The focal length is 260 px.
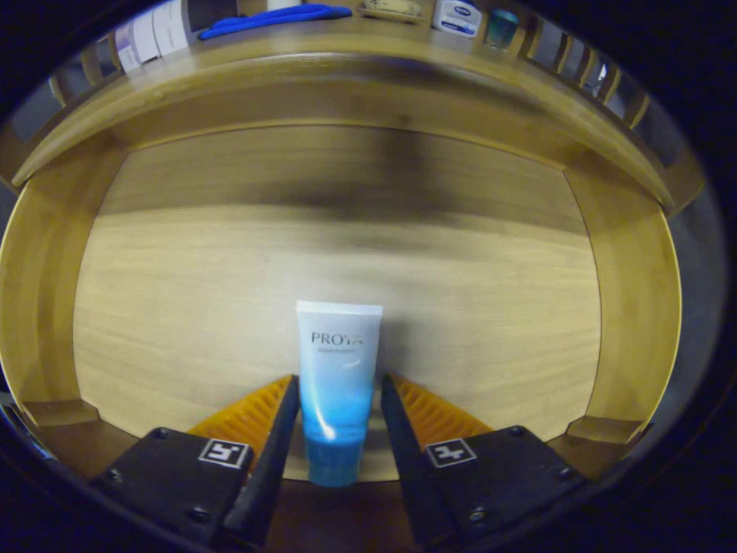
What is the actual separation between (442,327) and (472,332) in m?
0.022

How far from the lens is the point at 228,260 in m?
0.138

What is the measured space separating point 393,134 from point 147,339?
24.8cm

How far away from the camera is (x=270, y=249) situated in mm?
143

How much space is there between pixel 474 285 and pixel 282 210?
0.130 metres

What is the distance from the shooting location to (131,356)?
0.112m

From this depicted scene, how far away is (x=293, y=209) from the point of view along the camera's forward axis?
0.492ft

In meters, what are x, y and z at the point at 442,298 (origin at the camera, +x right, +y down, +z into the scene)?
(0.044, 0.015, 0.148)

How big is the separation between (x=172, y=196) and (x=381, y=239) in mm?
160

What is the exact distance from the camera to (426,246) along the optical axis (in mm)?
154

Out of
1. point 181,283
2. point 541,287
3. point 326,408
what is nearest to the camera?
point 326,408

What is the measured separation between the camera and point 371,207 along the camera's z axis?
0.511 ft

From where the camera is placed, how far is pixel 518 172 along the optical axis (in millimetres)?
180

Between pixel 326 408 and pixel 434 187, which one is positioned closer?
pixel 326 408

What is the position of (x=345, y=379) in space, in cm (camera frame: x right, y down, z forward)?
(-0.9, 5.2, 10.6)

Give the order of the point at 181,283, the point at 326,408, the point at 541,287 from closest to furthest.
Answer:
1. the point at 326,408
2. the point at 181,283
3. the point at 541,287

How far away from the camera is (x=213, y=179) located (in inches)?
5.85

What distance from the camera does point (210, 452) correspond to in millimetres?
51

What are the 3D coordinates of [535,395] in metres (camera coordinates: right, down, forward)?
(0.129, 0.100, 0.142)

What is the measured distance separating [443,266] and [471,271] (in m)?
0.019

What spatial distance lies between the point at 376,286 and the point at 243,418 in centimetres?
10.5

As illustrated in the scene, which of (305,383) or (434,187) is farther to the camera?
(434,187)

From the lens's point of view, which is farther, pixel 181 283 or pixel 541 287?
pixel 541 287
